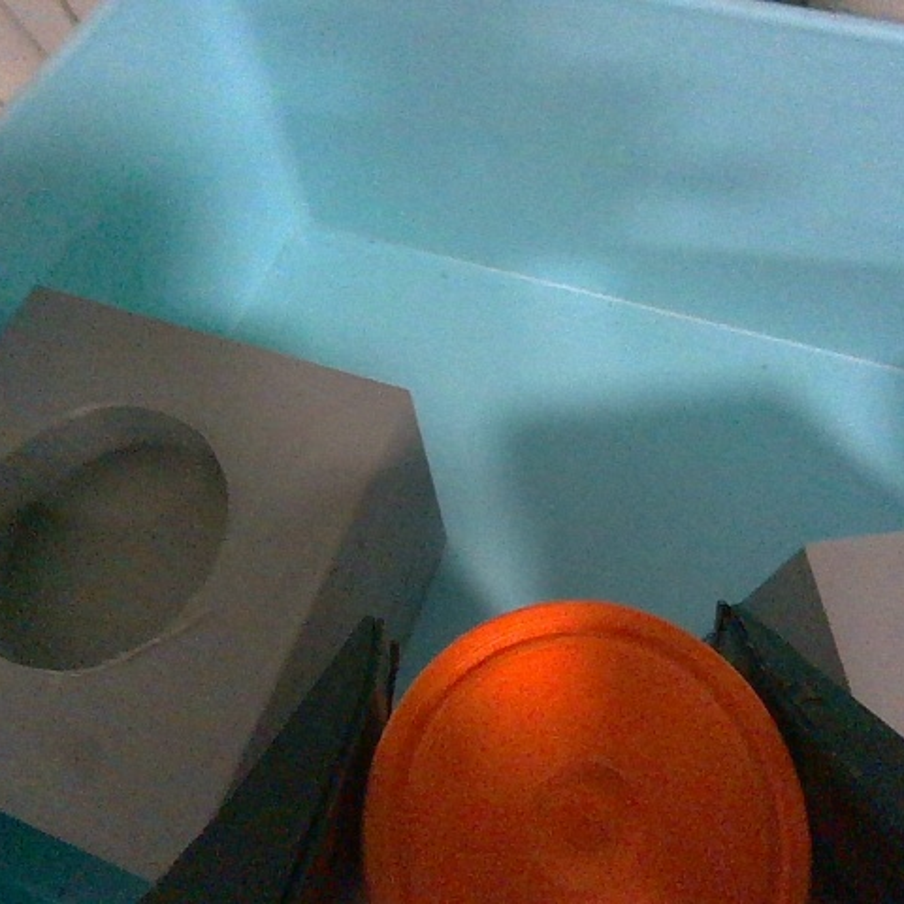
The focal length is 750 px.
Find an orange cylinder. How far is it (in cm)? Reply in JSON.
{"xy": [581, 761], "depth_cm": 7.8}
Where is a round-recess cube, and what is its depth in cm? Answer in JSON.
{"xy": [104, 567], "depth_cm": 14.1}
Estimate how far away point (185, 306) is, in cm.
22.5
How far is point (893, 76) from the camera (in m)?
0.161
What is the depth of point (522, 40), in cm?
18.5
